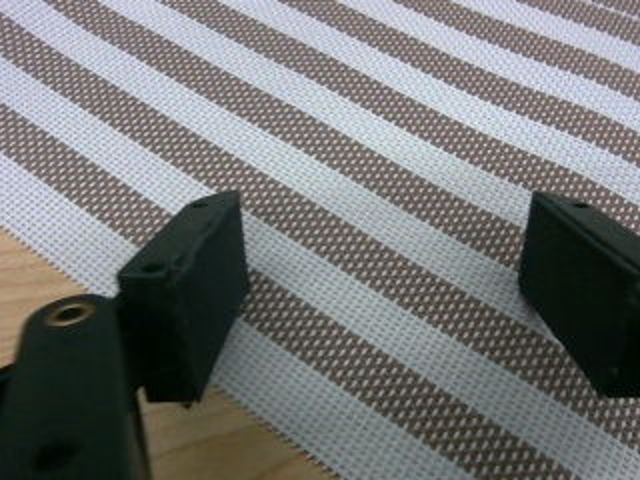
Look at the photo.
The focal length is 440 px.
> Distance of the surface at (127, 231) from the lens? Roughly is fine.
Roughly 12cm
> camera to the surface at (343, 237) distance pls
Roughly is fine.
Roughly 12cm
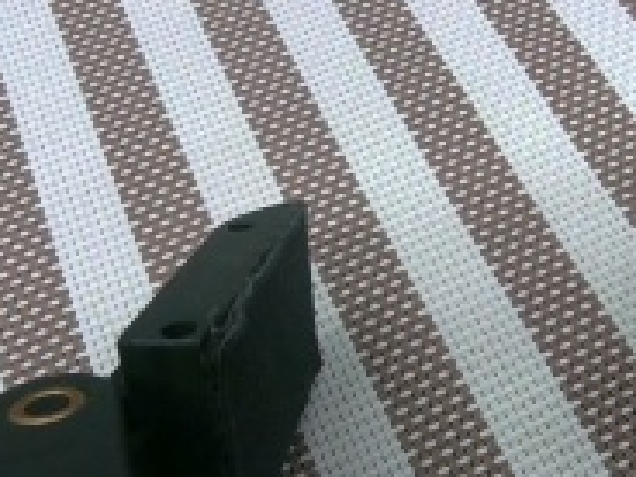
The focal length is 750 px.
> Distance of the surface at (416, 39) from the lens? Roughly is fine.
Roughly 16cm
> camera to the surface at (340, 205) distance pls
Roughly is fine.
Roughly 14cm
